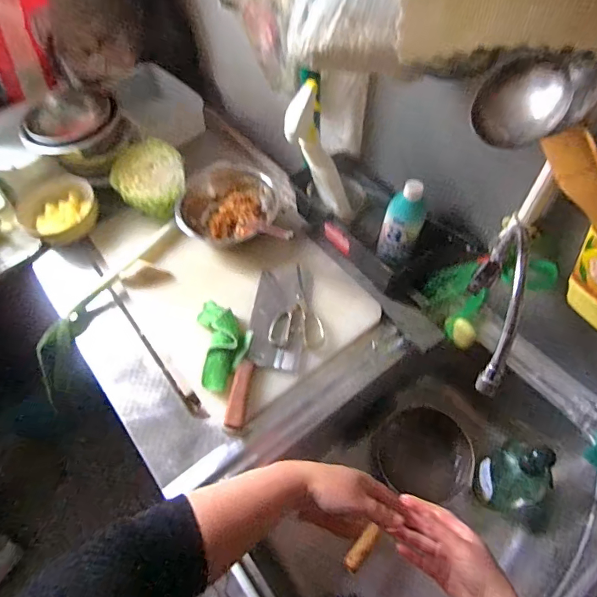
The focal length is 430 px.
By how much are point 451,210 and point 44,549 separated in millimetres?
1299

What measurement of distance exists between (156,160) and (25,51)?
0.360m

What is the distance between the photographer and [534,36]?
236mm

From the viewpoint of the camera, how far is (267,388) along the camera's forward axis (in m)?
0.738

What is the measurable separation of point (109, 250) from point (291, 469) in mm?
684

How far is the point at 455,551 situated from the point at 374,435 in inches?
15.71

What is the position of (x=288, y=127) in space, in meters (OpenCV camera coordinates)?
(-0.016, -0.277, 0.701)

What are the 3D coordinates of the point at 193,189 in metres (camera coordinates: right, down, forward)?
(-0.224, -0.233, 0.930)

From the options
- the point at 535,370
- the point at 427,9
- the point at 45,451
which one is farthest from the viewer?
the point at 45,451

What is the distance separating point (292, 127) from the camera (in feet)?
2.289

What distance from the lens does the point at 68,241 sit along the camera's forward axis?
937 millimetres

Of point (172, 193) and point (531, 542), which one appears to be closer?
point (531, 542)

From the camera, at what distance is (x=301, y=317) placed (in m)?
0.801

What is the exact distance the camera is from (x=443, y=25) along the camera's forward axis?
23.3 cm

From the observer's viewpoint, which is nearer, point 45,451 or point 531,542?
point 531,542

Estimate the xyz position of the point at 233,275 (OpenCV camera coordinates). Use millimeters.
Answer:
(-128, -45, 861)

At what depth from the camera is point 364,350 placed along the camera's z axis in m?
0.793

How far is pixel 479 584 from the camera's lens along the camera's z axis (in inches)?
18.48

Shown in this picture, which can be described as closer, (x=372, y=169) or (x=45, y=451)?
(x=372, y=169)

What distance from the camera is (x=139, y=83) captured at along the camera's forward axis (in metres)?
1.205

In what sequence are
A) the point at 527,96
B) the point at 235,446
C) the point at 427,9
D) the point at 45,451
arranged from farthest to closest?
1. the point at 45,451
2. the point at 235,446
3. the point at 527,96
4. the point at 427,9

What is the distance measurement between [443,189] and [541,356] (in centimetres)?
35.0

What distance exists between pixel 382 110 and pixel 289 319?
41.7 centimetres
